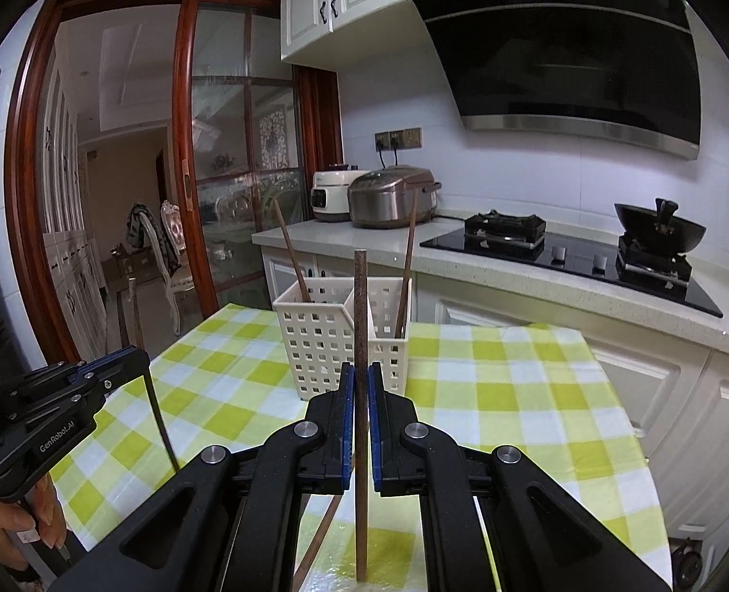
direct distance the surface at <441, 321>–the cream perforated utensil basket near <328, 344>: 44.8 cm
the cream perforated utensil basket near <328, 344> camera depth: 32.8 cm
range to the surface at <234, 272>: 132.6 cm
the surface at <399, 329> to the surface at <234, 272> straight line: 117.5 cm
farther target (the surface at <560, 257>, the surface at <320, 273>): the surface at <320, 273>
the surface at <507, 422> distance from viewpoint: 31.0 cm
